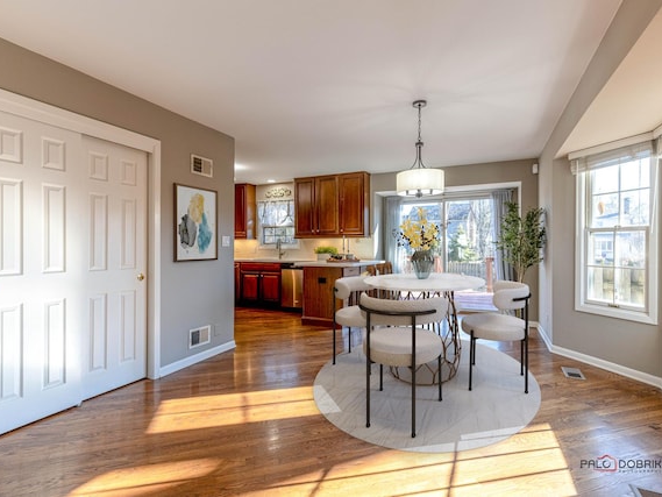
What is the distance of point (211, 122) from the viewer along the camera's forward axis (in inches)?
139

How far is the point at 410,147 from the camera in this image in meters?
4.45

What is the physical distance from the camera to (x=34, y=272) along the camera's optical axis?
2278 millimetres

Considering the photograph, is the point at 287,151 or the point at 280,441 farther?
the point at 287,151

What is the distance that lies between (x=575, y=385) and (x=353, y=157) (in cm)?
352

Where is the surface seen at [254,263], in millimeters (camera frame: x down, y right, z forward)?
(273, -1401, 6442)

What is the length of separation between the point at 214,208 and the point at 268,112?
45.8 inches

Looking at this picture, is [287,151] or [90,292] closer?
[90,292]

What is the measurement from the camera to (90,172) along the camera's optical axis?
2638 mm

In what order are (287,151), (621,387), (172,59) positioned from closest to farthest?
(172,59)
(621,387)
(287,151)

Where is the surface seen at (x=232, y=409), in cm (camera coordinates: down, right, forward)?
(116, -72, 256)

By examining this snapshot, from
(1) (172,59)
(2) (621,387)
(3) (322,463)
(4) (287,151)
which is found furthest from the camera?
(4) (287,151)

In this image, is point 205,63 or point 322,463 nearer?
point 322,463

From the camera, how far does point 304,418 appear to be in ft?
7.96

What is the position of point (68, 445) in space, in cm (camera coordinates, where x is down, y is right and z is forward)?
(117, -157, 208)

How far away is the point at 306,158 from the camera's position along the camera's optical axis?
16.4 ft

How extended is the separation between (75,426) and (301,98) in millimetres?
2874

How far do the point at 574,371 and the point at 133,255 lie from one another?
13.3ft

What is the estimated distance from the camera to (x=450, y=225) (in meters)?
6.07

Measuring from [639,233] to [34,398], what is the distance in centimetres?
489

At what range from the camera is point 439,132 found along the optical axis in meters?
3.85

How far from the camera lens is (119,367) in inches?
114

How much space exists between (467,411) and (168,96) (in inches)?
131
